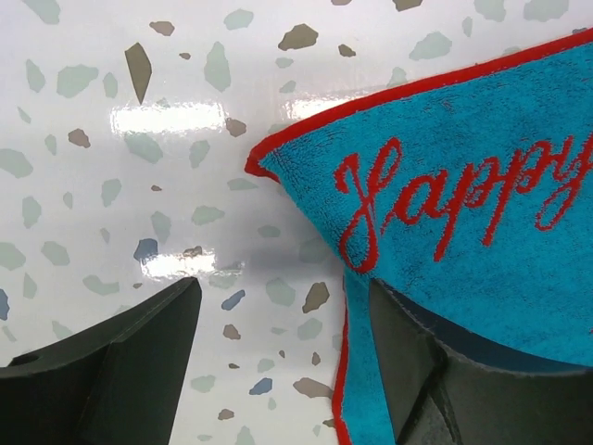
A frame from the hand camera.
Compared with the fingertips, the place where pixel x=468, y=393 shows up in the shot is lower.
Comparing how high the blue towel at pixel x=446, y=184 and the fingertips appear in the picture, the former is higher.
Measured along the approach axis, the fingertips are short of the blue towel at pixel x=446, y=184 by 60 mm.
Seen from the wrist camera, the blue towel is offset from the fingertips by 84 mm right.
